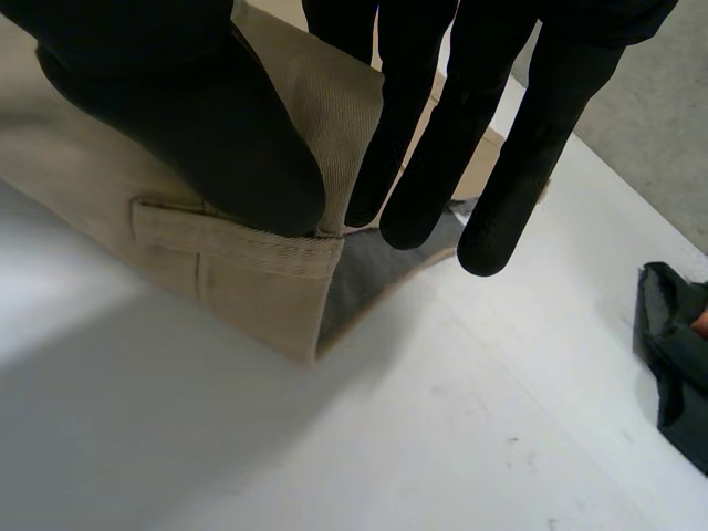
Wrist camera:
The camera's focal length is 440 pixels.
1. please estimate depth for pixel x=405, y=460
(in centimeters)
16.1 centimeters
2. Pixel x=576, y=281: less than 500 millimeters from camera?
Yes
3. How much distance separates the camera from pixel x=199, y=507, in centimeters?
12.0 centimeters
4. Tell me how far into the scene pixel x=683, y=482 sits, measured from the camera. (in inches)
9.6 inches
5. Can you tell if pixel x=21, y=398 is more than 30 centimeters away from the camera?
No
